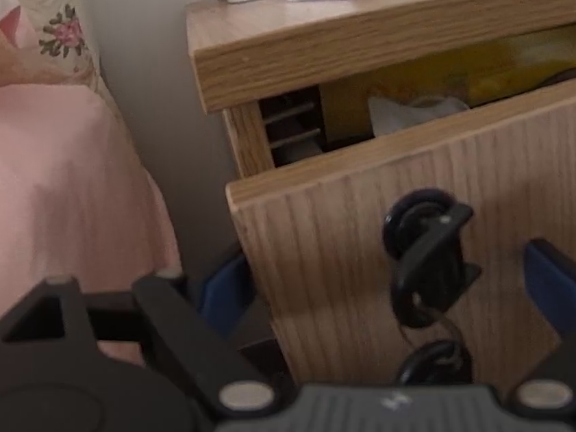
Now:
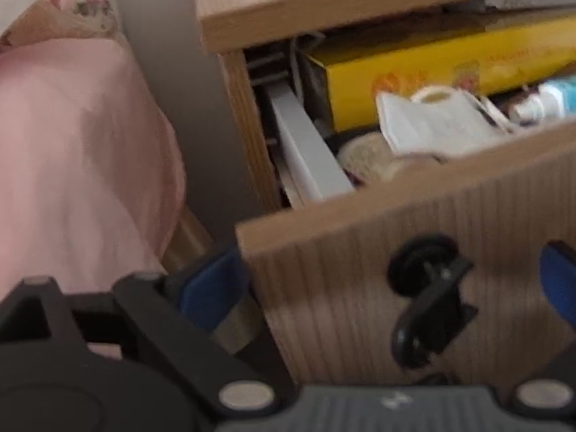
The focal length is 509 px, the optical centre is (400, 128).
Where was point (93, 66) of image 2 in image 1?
[61, 120]
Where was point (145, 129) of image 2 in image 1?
[127, 201]
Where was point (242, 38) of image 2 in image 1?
[257, 85]
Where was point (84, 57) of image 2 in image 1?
[48, 109]
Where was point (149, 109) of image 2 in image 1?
[132, 173]
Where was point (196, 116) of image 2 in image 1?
[190, 174]
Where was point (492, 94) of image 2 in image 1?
out of view
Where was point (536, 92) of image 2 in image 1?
out of view
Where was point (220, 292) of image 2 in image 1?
on the gripper
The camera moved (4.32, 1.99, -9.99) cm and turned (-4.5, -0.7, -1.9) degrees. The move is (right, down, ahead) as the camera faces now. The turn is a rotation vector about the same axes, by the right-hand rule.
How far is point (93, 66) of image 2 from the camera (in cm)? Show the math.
Same point in image 1: (61, 120)
Lens distortion: too large to triangulate
Depth ≈ 40.3 cm
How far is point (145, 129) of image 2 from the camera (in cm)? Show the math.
Same point in image 1: (127, 201)
Lens distortion: too large to triangulate
Depth ≈ 43.4 cm
